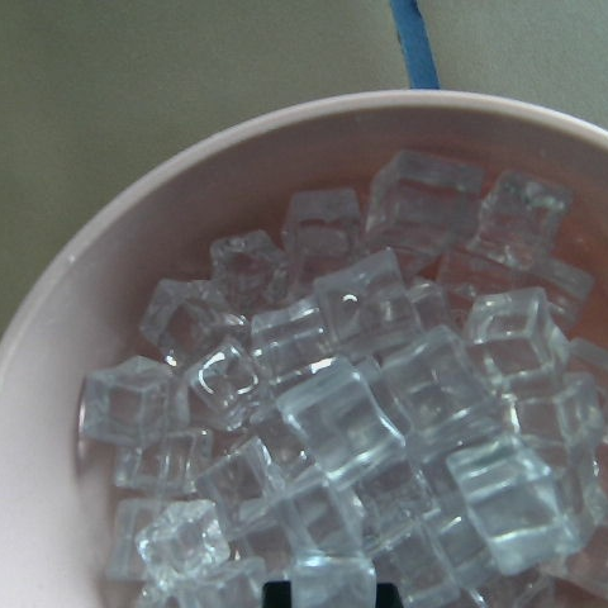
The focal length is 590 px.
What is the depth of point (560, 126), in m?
0.123
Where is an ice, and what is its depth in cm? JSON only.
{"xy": [248, 266], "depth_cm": 17.8}
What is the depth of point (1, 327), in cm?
22.7
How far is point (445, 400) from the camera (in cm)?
16.4
